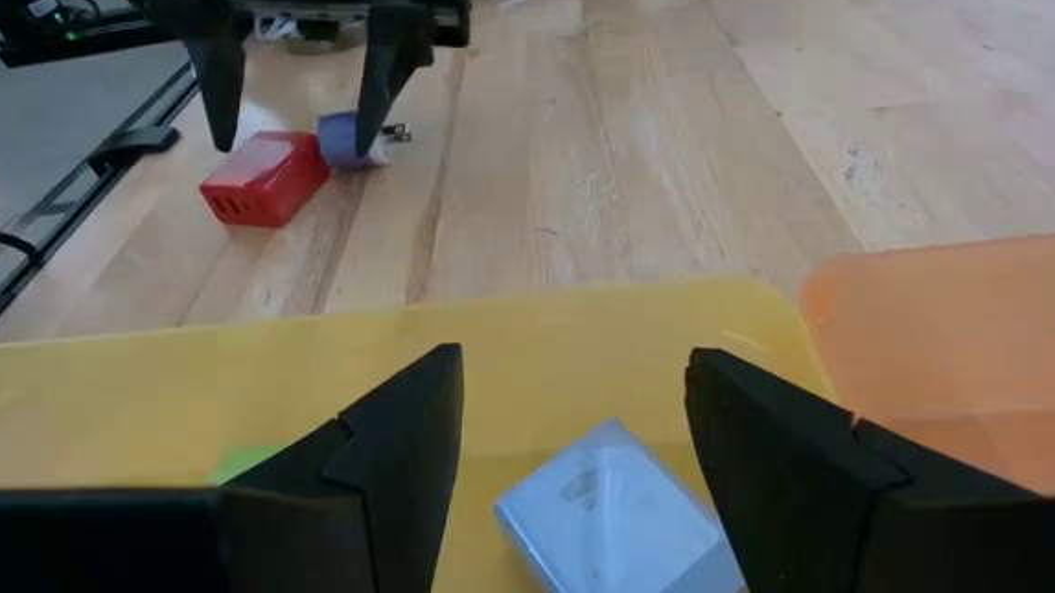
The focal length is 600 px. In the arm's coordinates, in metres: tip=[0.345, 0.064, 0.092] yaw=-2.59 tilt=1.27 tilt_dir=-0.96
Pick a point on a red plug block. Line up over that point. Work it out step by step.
Red plug block: at (273, 172)
Spot straight below the gripper: (608, 547)
Error right in the image ≈ -0.150 m
Error up in the image ≈ 0.203 m
Image right, in the arm's axes = (cos(yaw), sin(yaw)) = (cos(-2.59), sin(-2.59)) = (-0.852, -0.524)
Image up, in the arm's axes = (-sin(yaw), cos(yaw)) = (0.524, -0.852)
Move = error right × image right + error up × image up = -0.150 × (-0.852, -0.524) + 0.203 × (0.524, -0.852) = (0.234, -0.094) m
New position = tip + move = (0.345, 0.064) + (0.234, -0.094) = (0.579, -0.030) m
Length of the move = √(0.234² + (-0.094)²) = 0.252 m
Lined up before moving (within 0.02 m)? 0.252 ≥ 0.02, so no
